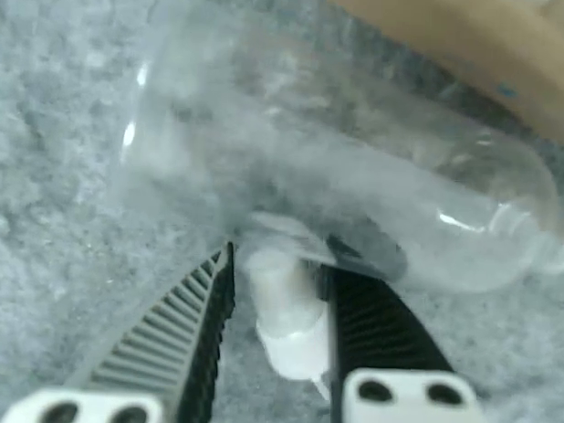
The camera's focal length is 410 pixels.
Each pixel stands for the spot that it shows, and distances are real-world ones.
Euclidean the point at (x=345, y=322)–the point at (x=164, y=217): 2.5 inches.
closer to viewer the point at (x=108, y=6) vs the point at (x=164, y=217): The point at (x=108, y=6).
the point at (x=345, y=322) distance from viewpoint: 4.0 inches.
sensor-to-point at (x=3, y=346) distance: 5.4 inches.
